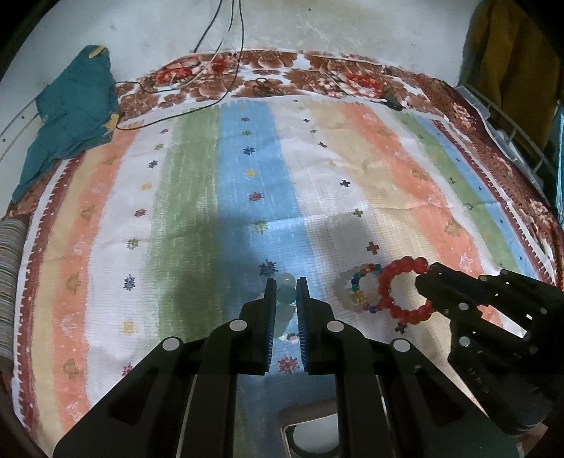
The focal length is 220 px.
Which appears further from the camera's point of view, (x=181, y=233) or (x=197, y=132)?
(x=197, y=132)

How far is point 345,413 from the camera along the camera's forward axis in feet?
0.139

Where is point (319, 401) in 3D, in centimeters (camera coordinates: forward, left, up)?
(17.6, -3.6, -17.9)

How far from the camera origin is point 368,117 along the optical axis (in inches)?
19.38

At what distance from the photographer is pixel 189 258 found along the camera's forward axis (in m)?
0.254

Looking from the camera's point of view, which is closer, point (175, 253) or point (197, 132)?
point (175, 253)

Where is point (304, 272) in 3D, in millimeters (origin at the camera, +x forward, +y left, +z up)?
(256, -22, -48)

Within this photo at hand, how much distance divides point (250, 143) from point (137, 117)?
394 millimetres

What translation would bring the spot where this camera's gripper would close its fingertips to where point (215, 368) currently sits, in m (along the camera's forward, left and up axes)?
(-0.074, 0.022, -0.008)

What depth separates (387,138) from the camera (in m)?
0.444

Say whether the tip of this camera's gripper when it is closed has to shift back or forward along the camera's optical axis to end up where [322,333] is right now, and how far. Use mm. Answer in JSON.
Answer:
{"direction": "back", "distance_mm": 53}

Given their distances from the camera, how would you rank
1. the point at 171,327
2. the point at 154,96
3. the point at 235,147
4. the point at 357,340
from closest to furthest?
1. the point at 357,340
2. the point at 171,327
3. the point at 235,147
4. the point at 154,96

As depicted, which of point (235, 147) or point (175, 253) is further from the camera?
point (235, 147)

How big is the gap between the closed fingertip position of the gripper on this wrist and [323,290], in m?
0.129

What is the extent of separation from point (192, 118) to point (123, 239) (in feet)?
1.086

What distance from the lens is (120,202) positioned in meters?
0.289

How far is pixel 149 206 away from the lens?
0.952 ft

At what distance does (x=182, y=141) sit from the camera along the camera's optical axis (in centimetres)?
38.0

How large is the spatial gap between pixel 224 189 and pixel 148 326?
0.223m

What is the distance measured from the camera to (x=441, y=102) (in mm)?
638

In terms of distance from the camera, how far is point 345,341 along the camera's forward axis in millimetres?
70

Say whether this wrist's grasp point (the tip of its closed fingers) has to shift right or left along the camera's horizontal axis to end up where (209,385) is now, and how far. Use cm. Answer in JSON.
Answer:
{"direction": "left", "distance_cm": 2.2}

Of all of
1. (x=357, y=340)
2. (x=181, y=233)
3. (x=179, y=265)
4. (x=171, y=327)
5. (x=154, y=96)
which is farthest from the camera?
(x=154, y=96)

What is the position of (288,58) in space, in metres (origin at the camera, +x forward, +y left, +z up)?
(0.590, -0.010, 0.622)

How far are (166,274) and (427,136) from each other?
2.327 feet

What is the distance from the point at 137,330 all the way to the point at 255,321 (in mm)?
211

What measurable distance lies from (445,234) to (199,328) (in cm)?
39.5
